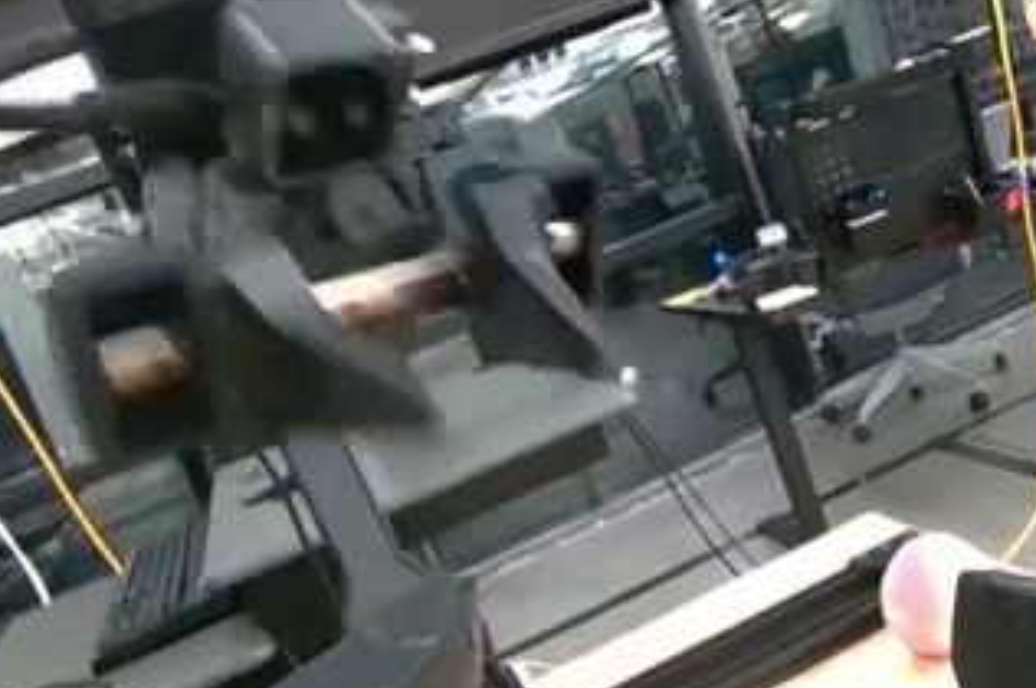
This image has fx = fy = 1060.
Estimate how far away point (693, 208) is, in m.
3.880
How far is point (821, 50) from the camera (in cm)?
408.4
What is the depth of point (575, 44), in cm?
369.5
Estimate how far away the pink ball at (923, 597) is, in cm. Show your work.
Physical span ≈ 7.4 cm
Opposite edges: (903, 640), (952, 539)
Apparent span = √((952 − 903)² + (640 − 539)²) = 112 px
Depth = focal length × physical span ÷ apparent span = 1060 × 7.4 ÷ 112 = 70.0 cm
